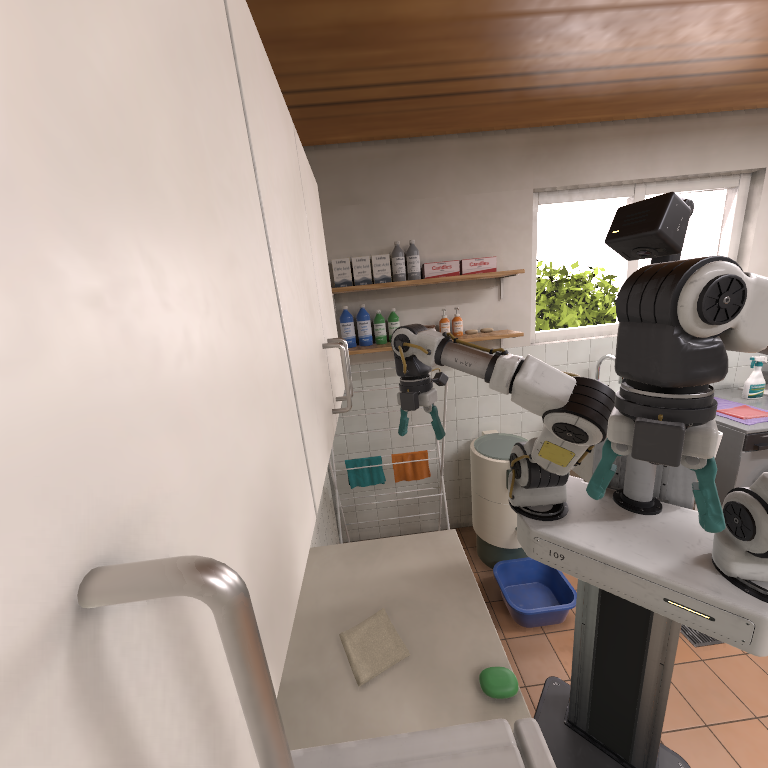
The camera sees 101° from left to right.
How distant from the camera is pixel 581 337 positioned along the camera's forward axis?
2.104 m

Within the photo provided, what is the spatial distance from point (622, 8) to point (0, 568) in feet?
5.861

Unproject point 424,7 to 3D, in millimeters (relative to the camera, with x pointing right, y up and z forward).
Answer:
(121, 1125, 942)

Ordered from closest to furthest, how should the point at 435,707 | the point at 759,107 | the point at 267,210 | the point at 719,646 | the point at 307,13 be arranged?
the point at 267,210 < the point at 435,707 < the point at 307,13 < the point at 719,646 < the point at 759,107

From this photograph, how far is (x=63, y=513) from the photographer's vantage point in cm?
8.3

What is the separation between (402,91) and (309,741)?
6.717 ft

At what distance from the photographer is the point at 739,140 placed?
1799mm

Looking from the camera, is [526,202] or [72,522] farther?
[526,202]

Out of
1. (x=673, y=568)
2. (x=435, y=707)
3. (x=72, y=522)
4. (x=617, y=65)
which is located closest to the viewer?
(x=72, y=522)

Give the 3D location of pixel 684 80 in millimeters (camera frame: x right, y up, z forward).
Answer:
(1369, 1383, 1435)

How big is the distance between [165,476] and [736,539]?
2.632 ft

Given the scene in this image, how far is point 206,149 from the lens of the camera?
192mm

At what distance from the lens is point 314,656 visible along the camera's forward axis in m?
0.759

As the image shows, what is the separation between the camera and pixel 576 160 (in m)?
1.772

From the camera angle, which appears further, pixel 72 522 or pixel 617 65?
pixel 617 65

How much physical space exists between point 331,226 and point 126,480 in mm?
1920

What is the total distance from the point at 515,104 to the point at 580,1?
0.530 metres

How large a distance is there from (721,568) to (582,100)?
1974 mm

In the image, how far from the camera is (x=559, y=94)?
1445 millimetres

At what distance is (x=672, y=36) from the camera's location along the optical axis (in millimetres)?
1159

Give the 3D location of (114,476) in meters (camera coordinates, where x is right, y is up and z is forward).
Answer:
(-0.086, -0.029, 0.100)

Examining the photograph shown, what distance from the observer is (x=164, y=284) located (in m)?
0.136

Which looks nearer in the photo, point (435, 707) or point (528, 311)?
point (435, 707)
